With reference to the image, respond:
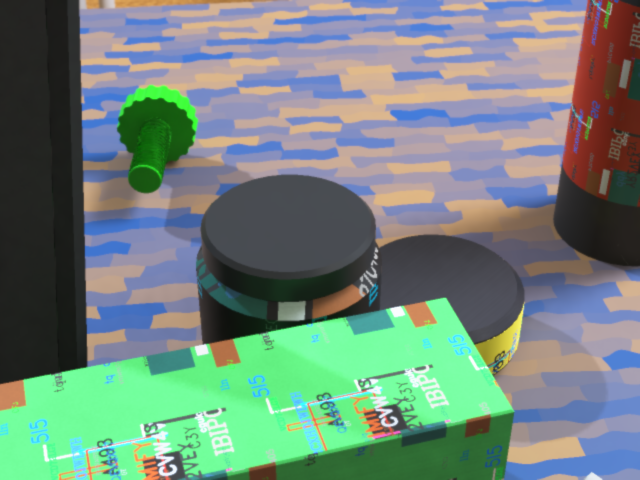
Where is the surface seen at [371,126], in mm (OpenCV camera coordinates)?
(34, -75, 719)

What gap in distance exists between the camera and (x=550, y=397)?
0.52 meters

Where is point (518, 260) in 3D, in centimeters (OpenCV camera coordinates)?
(11.0, 1.1, 60.4)

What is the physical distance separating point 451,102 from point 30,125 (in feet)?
1.26

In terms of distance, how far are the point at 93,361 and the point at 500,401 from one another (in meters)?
0.24

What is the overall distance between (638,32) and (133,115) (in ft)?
0.98

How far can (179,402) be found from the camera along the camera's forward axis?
37.6 centimetres

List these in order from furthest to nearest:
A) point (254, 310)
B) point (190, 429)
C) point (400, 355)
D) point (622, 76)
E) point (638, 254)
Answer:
point (638, 254)
point (622, 76)
point (254, 310)
point (400, 355)
point (190, 429)

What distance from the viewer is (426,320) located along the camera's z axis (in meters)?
0.41

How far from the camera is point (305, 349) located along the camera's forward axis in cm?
39.7

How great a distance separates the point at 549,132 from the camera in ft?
2.34

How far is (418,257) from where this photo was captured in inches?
21.63

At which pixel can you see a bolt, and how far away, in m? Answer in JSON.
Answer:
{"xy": [155, 133], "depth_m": 0.648}

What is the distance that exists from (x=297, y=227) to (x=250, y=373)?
0.238 feet

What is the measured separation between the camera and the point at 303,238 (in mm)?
430

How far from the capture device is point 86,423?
14.49 inches

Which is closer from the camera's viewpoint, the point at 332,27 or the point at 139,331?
the point at 139,331

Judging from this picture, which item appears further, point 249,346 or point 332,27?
point 332,27
